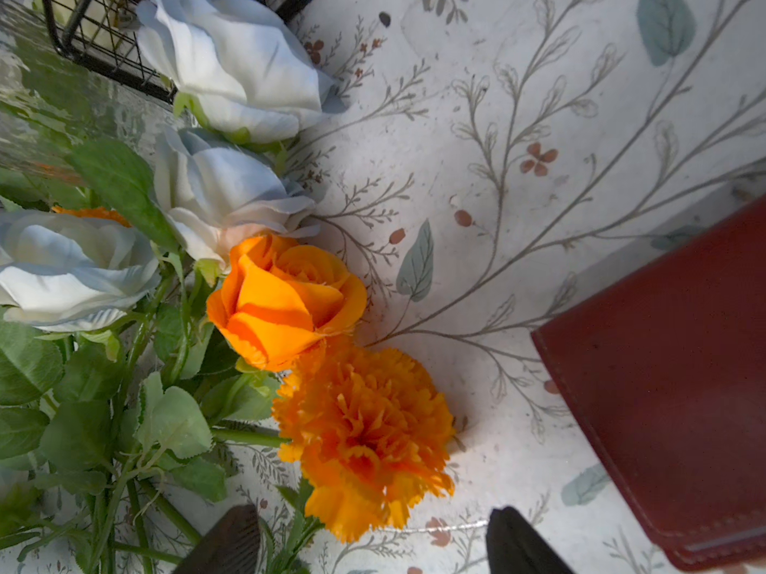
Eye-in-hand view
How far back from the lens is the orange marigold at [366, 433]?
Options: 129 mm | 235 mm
129 mm
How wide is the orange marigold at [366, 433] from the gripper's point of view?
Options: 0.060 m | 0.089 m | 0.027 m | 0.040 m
0.060 m
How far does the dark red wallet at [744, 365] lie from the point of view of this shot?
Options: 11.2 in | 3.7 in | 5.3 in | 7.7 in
3.7 in
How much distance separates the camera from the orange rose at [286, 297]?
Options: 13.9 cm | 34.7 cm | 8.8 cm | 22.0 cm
13.9 cm
